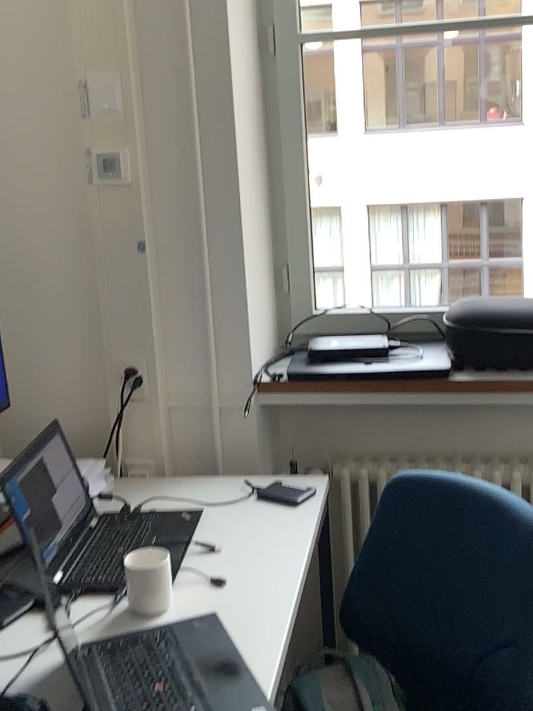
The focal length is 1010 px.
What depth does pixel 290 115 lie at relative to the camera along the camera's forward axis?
2519 millimetres

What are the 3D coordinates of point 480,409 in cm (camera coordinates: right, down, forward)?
(52, 13, 245)

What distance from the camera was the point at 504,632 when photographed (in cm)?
168

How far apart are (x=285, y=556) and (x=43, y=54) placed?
4.15ft

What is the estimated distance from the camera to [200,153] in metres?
2.30

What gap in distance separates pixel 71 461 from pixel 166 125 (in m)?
0.80

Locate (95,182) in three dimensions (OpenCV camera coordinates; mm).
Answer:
(-397, -403, 2337)

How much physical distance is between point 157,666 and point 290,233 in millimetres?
1338

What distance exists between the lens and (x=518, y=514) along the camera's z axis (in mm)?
1705

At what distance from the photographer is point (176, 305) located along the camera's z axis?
7.88 feet

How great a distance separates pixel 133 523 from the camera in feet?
6.72

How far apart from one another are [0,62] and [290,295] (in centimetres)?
91

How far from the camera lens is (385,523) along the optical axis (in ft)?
6.22

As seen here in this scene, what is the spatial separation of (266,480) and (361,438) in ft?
0.96

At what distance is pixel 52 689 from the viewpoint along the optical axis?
1.54 metres

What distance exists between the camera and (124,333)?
2447mm

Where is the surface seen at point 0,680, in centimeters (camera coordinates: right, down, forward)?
(-40, 49, 157)
